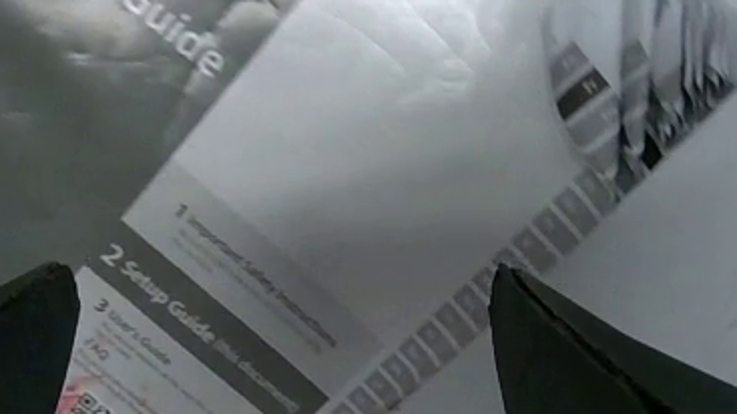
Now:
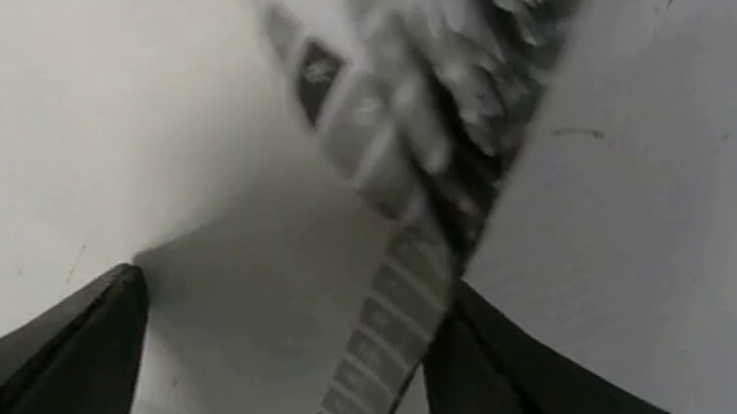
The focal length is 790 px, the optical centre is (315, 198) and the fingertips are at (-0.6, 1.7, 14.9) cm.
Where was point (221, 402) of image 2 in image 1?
[360, 285]
